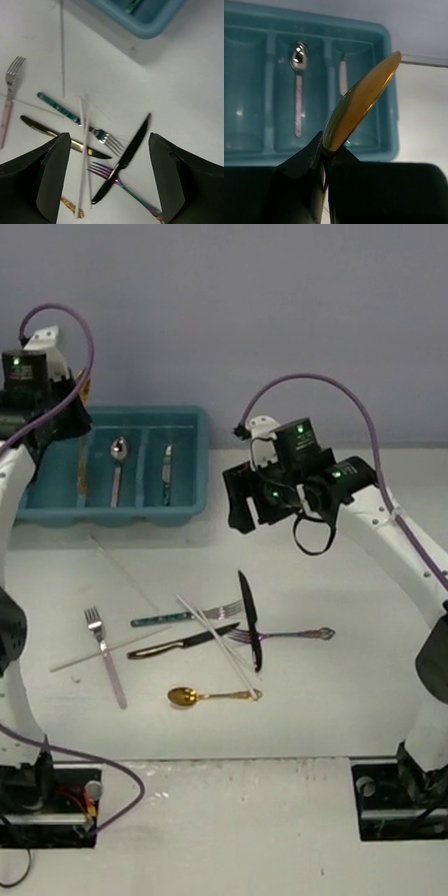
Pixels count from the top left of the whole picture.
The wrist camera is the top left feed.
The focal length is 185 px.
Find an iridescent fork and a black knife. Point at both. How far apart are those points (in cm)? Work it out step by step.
Iridescent fork: at (129, 192), depth ≈ 35.6 cm
Black knife: at (124, 163), depth ≈ 35.8 cm
Difference across the image ≈ 5.6 cm
Depth difference = 35.8 - 35.6 = 0.2 cm
Distance = √(difference across the image² + depth difference²) = √(5.6² + 0.2²) = 5.6 cm
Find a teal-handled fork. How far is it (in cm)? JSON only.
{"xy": [61, 109], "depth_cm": 37.7}
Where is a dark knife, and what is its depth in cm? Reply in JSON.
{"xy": [50, 133], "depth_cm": 38.8}
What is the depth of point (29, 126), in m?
0.399
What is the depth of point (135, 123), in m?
0.354
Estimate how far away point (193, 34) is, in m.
0.328
